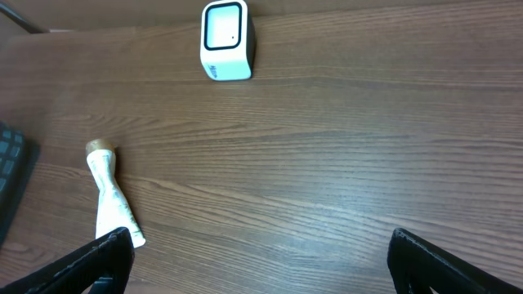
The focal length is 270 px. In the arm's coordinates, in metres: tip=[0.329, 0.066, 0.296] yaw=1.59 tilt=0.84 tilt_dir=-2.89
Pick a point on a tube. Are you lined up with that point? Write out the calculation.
Tube: pixel (115, 216)
Going straight down, the gripper lands at: (313, 249)
Offset right in the image ≈ -0.318 m
Offset up in the image ≈ 0.048 m
Image right, in the arm's axes = (cos(yaw), sin(yaw)) = (cos(1.59), sin(1.59)) = (-0.019, 1.000)
Image up, in the arm's axes = (-sin(yaw), cos(yaw)) = (-1.000, -0.019)
Move = offset right * image right + offset up * image up = -0.318 * (-0.019, 1.000) + 0.048 * (-1.000, -0.019) = (-0.042, -0.319) m
Target = tip + move = (0.329, 0.066) + (-0.042, -0.319) = (0.287, -0.253) m
Distance to move = sqrt((-0.042)^2 + (-0.319)^2) = 0.322 m
Lined up (within 0.02 m)? 0.322 >= 0.02, so no
